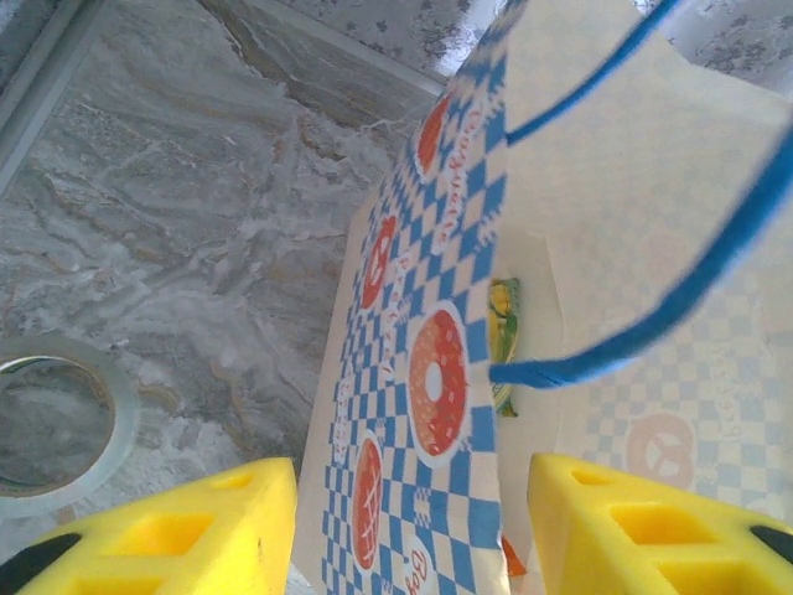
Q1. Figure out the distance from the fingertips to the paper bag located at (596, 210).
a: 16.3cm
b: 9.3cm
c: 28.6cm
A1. c

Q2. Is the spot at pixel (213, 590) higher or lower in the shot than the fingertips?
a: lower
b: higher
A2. a

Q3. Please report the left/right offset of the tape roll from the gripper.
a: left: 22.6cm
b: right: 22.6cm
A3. a

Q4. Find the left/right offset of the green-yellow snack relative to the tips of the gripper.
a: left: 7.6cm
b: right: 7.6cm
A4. b

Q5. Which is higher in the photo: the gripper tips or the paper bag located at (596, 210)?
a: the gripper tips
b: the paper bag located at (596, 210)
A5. b

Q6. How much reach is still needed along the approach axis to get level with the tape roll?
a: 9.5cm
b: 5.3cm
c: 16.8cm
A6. c

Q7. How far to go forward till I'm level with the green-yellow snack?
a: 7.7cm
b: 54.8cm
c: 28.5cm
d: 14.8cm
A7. c

